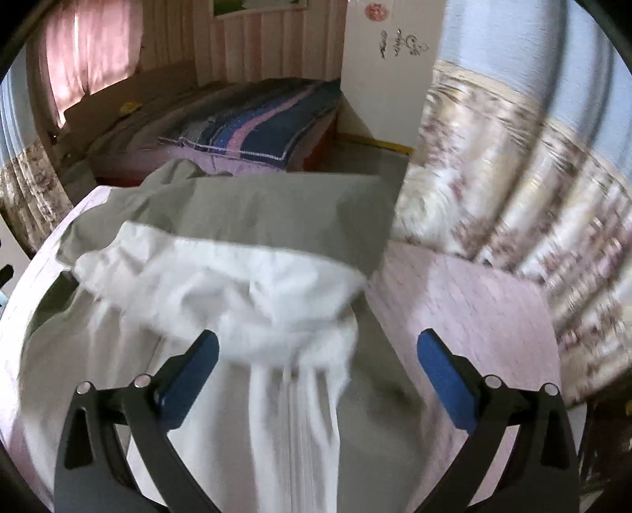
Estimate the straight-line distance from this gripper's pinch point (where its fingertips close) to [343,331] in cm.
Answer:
5.9

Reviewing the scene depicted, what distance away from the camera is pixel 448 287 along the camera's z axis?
269 mm

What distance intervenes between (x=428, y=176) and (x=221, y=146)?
3.556 feet

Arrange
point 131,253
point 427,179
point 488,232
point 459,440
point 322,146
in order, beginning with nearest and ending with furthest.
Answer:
point 459,440 < point 131,253 < point 488,232 < point 427,179 < point 322,146

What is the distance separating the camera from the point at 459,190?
0.269 meters

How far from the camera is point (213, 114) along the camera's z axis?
1.282 m

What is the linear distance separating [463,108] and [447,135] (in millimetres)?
48

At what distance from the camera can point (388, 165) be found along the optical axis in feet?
6.313

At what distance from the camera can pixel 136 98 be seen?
1.683 meters

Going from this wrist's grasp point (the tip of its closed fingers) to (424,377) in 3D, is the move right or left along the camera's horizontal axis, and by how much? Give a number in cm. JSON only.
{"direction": "right", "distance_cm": 10.3}

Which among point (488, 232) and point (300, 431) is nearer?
point (300, 431)

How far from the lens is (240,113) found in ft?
4.160

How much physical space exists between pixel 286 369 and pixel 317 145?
4.939 ft

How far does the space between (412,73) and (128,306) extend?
2377 millimetres

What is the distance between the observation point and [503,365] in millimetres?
200

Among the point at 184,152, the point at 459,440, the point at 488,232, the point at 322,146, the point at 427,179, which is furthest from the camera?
the point at 322,146

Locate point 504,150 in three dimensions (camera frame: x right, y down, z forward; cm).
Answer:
(20.0, -11.5, 18.3)

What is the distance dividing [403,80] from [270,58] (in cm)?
164.7

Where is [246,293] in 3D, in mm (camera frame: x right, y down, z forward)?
(-57, 28, 190)

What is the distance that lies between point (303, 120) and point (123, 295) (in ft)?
4.257

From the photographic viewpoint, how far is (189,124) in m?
1.172

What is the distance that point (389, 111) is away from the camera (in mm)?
1885

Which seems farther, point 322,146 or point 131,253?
point 322,146

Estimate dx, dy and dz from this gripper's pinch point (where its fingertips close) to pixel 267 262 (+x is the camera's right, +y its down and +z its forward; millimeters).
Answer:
(-39, -34, 58)

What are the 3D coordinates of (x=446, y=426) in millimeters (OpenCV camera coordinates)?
(122, 157, 164)

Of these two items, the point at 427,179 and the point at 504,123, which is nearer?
the point at 504,123

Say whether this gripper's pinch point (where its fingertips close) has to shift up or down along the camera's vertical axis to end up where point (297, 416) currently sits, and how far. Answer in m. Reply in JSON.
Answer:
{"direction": "down", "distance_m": 0.095}
